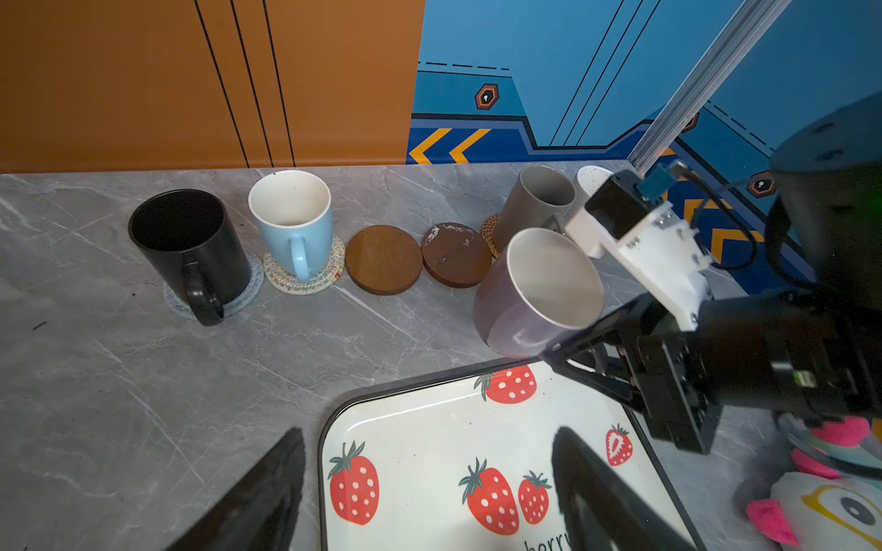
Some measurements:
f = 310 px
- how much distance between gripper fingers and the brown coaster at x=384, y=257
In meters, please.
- 0.354 metres
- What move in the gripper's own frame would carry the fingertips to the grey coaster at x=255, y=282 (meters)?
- 0.214 metres left, 0.099 metres down, 0.281 metres forward
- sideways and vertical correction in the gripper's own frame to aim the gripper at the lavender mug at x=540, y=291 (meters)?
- 0.116 metres right, 0.073 metres down
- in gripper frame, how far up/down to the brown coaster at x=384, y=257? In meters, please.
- 0.093 metres down
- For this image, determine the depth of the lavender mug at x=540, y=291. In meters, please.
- 0.316 metres
